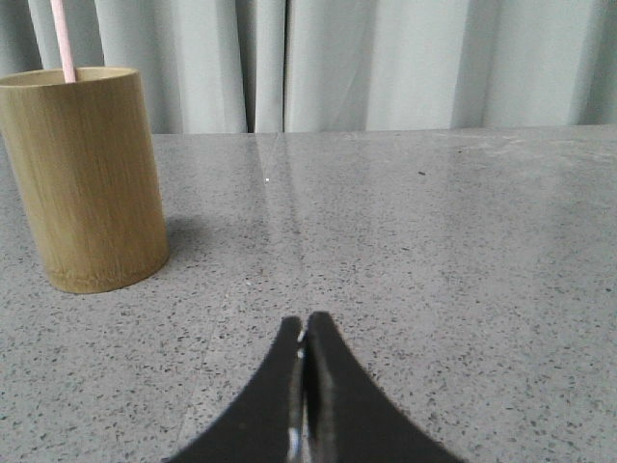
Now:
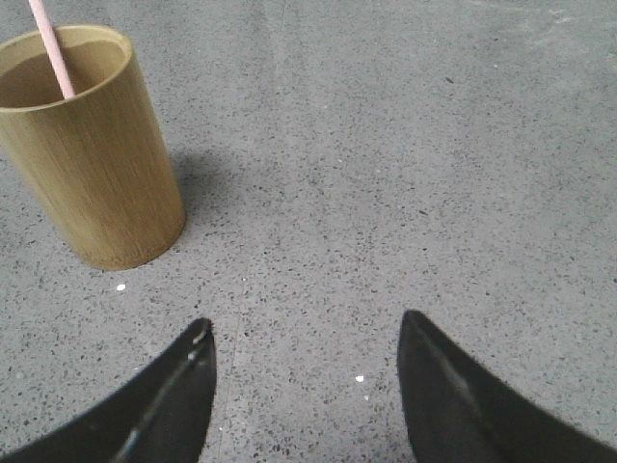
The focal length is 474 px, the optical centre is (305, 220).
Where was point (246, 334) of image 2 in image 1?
[221, 337]
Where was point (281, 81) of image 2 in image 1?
[270, 176]
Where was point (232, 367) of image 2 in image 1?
[203, 362]
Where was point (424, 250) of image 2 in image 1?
[409, 273]
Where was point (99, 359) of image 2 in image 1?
[54, 360]
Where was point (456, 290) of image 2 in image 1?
[445, 300]
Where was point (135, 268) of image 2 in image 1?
[110, 291]
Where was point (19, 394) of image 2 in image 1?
out of view
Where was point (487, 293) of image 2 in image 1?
[477, 301]
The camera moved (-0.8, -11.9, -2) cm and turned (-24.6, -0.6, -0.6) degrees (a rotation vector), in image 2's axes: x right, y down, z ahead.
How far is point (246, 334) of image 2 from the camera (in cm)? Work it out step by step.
Match in image 1: (221, 337)
Lens distortion: small
Corrected for the turn = (221, 337) rotated by (24.6, 0.6, 0.6) degrees = (227, 129)
Shift in y = 129 − 334 = -205 px
Pixels from centre = 129 − 220 = -91 px
Depth = (focal length × move down − pixels from centre × move ahead) ÷ shift = (474 × (-11.9) − (-91) × (-2)) ÷ (-205) = (-5640.6 − 182) ÷ (-205) = -5822.6 ÷ (-205) = 28.4 cm
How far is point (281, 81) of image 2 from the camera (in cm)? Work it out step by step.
Match in image 1: (270, 176)
Lens distortion: small
Corrected for the turn = (270, 176) rotated by (24.6, 0.6, 0.6) degrees = (272, -53)
Shift in y = -53 − 81 = -134 px
Pixels from centre = -53 − 220 = -273 px
Depth = (focal length × move down − pixels from centre × move ahead) ÷ shift = (474 × (-11.9) − (-273) × (-2)) ÷ (-134) = (-5640.6 − 546) ÷ (-134) = -6186.6 ÷ (-134) = 46.2 cm
